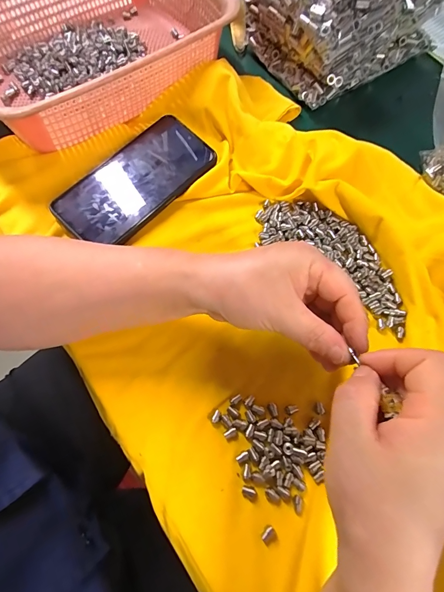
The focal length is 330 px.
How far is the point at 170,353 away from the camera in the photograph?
0.280m

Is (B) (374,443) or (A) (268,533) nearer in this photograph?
(B) (374,443)

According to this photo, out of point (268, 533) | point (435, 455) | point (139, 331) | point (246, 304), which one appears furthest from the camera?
point (139, 331)

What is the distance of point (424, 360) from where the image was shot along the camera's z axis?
165mm

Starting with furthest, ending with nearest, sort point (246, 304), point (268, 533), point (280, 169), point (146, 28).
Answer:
point (146, 28) → point (280, 169) → point (268, 533) → point (246, 304)

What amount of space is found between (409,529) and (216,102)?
377mm

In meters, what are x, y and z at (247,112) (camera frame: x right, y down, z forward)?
(0.026, -0.192, 0.342)

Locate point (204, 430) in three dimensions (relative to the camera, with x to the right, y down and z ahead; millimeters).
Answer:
(-14, 106, 258)

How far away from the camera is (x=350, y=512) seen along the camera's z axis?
0.505 feet

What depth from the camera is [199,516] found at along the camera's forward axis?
0.780 feet

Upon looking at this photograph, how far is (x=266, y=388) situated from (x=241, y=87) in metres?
0.307

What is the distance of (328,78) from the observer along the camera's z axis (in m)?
0.361

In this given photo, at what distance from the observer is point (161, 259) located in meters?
0.223

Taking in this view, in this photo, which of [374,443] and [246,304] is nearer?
[374,443]

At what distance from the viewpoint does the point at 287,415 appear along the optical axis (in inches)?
10.32

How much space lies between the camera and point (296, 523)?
23.8cm

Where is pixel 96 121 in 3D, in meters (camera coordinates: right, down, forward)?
(-0.129, -0.179, 0.335)

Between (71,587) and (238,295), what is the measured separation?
21.2 cm

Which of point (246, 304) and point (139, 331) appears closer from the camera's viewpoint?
point (246, 304)

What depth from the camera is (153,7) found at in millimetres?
444

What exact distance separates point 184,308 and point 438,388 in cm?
15.4

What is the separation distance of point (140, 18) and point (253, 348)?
0.462 meters

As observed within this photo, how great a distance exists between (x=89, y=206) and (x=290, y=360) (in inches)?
9.32
